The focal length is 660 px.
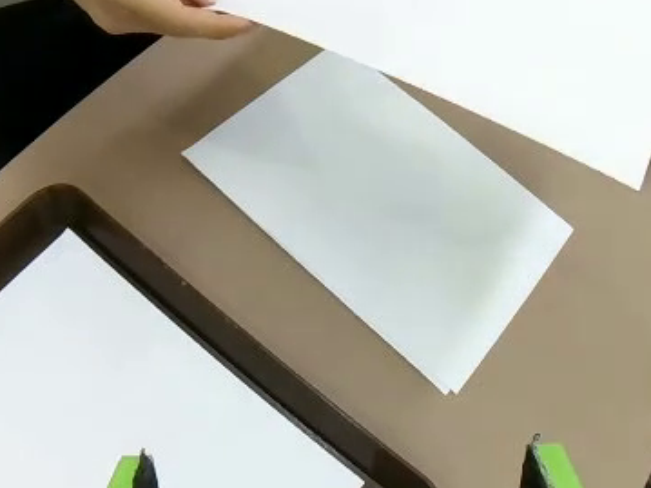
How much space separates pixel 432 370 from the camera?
50.3cm

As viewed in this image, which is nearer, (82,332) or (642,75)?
(642,75)

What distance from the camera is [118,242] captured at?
47.9 cm

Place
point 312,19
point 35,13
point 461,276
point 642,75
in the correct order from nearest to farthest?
point 642,75 → point 312,19 → point 461,276 → point 35,13

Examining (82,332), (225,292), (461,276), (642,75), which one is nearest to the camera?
(642,75)

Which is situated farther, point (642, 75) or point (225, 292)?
point (225, 292)

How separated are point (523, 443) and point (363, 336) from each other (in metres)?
0.16

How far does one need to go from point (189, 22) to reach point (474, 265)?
310mm

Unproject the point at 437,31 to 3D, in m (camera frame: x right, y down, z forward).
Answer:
(0.068, -0.129, 0.380)

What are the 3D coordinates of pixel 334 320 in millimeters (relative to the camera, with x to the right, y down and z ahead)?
(7, 59, 506)

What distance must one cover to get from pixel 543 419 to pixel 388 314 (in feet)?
0.51

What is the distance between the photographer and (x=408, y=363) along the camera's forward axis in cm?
50.2

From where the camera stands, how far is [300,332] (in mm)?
495

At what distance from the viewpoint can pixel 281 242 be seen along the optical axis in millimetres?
527

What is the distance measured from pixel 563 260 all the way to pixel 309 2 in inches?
13.06

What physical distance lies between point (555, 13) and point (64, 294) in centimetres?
39.5

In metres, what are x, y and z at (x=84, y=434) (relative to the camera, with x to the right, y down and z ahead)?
(-0.169, 0.132, 0.423)

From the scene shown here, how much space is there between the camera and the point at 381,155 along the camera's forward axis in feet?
1.92

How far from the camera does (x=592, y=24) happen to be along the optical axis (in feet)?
1.20

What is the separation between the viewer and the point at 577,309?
1.826 ft

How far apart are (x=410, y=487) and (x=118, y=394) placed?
0.713ft

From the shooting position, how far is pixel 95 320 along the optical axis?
18.20 inches

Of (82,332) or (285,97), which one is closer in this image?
(82,332)
